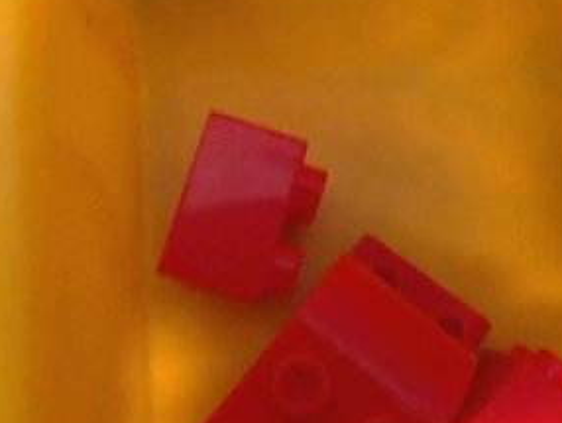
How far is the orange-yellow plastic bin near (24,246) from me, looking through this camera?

It's roughly 9.9 centimeters from the lens.

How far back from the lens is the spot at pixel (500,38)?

About 17.8 centimeters.

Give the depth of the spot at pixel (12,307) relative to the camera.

Roughly 9.7 centimeters from the viewpoint.

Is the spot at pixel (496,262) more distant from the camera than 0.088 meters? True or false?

true

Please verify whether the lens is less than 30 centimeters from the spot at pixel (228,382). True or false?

true

